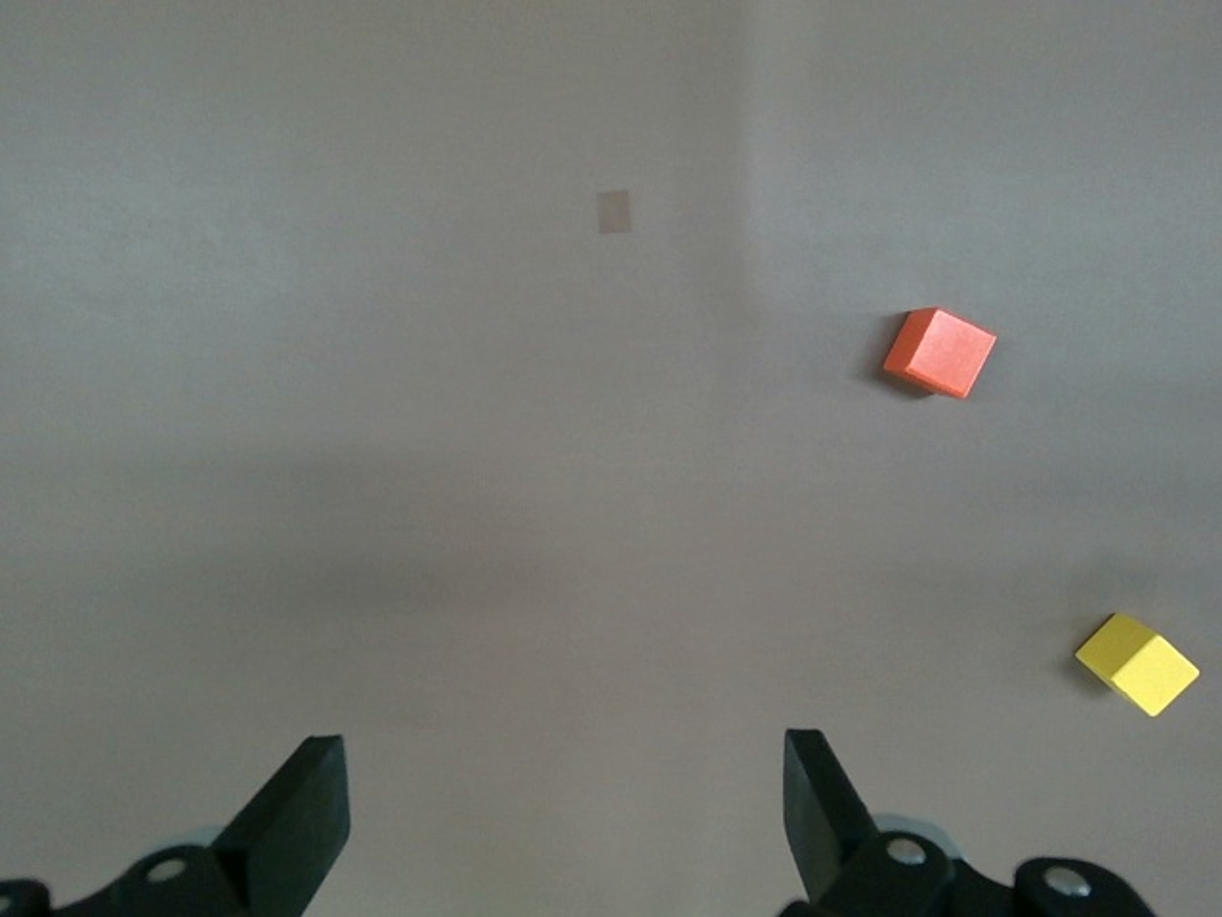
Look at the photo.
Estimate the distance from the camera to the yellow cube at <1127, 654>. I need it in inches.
around 22.0 inches
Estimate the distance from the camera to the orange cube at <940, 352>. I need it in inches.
around 20.3 inches
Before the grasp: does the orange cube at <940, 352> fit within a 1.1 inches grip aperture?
no
